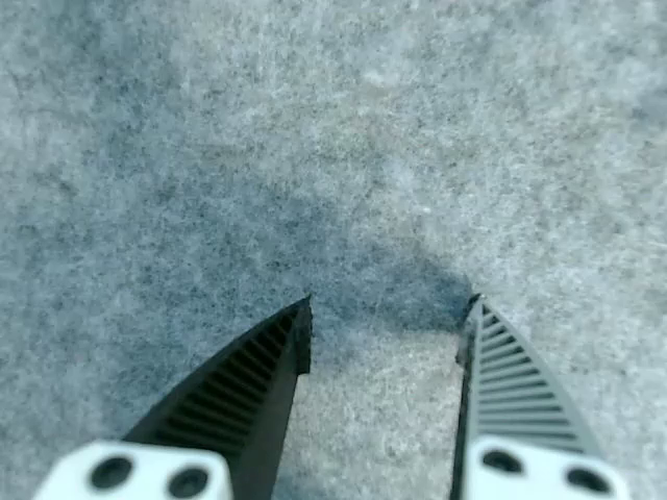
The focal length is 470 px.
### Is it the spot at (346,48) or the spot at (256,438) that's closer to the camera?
The nearer one is the spot at (256,438).

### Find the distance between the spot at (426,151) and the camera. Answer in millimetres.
Its depth is about 141 mm.

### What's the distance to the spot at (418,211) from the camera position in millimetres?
Roughly 141 mm.

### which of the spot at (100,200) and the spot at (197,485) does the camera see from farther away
The spot at (100,200).

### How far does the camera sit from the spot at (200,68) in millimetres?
About 161 mm from the camera.

